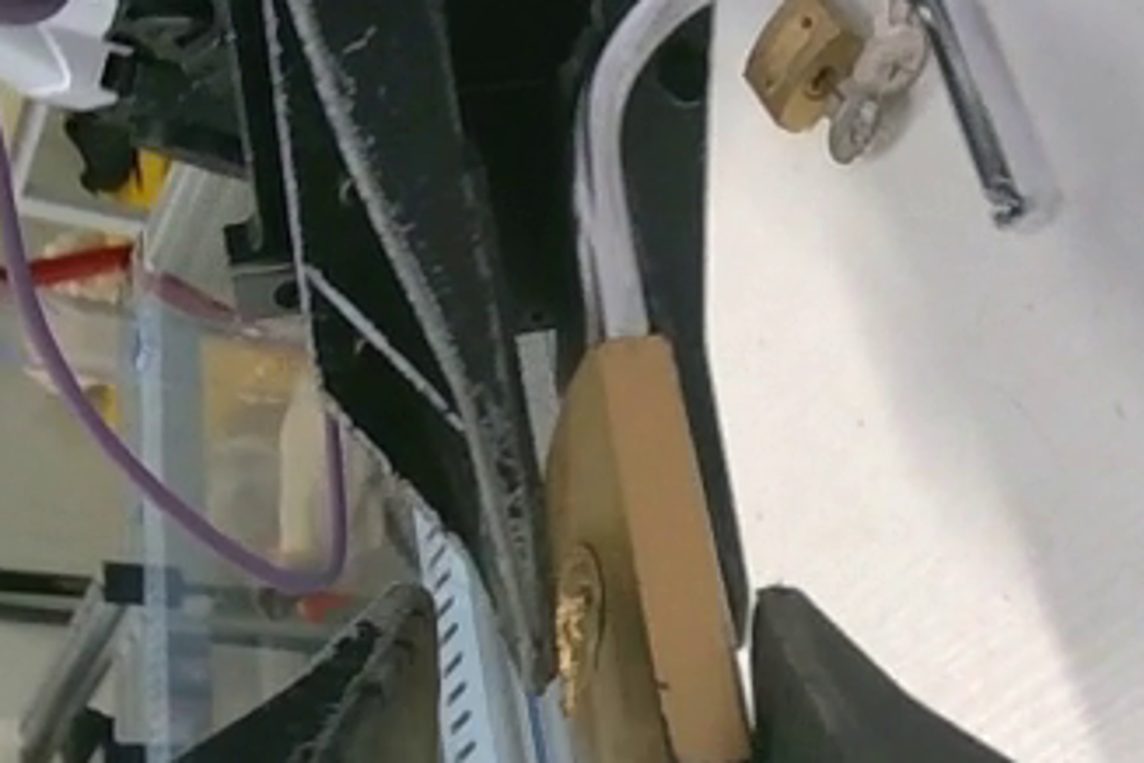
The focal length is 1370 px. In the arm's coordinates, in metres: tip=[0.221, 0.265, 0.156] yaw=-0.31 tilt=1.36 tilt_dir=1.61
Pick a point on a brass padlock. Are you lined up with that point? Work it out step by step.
Brass padlock: at (648, 649)
Spot straight below the gripper: (613, 613)
Error right in the picture ≈ 0.010 m
Error up in the picture ≈ -0.005 m
Picture right, in the arm's axes = (cos(yaw), sin(yaw)) = (cos(-0.31), sin(-0.31)) = (0.952, -0.305)
Picture up, in the arm's axes = (-sin(yaw), cos(yaw)) = (0.305, 0.952)
Move = error right · picture right + error up · picture up = 0.010 · (0.952, -0.305) + (-0.005) · (0.305, 0.952) = (0.008, -0.008) m
Target = tip + move = (0.221, 0.265) + (0.008, -0.008) = (0.229, 0.257) m
Distance to move = √(0.008² + (-0.008)²) = 0.011 m
Lined up (within 0.02 m)? 0.011 < 0.02, so yes
